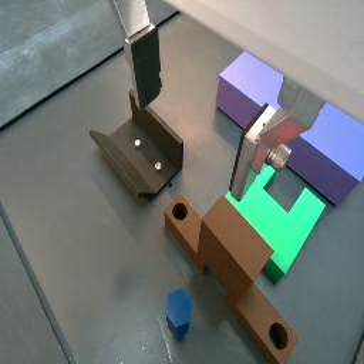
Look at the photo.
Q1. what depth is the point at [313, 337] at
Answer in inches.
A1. 10.0in

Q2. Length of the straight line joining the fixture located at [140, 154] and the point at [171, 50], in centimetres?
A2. 23.4cm

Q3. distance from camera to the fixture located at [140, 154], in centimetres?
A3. 35.9cm

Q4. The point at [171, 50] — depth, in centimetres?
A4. 49.2cm

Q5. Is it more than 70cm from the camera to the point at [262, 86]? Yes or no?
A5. No

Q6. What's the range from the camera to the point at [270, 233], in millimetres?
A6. 275mm

